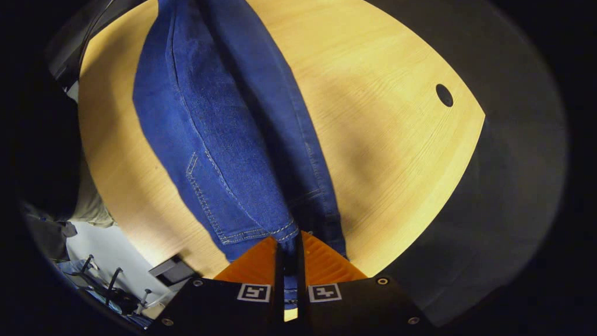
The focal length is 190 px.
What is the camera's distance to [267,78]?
0.655 ft

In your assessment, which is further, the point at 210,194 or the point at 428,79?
the point at 428,79

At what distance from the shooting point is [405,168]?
0.790 ft

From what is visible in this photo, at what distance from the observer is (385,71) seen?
242mm

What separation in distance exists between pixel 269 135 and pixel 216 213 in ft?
0.37

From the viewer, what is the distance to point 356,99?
0.23m

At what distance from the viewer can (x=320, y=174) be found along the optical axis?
214mm

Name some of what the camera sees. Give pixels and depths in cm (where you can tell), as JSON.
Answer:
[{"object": "jeans", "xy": [215, 141]}, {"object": "stitched back pocket", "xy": [220, 209], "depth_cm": 17.9}]

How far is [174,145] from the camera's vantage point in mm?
180

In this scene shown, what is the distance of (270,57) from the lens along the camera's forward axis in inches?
7.96

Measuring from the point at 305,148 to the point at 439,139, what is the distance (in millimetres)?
244

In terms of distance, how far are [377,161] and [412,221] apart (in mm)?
130

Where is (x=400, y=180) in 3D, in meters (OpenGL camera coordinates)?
(0.146, -0.023, -0.239)

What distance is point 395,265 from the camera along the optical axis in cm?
24.3

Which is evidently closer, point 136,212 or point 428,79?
point 136,212

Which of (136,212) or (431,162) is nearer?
(136,212)

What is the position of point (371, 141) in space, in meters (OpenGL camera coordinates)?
(0.098, 0.039, -0.233)

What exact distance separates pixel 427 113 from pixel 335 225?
0.838 feet
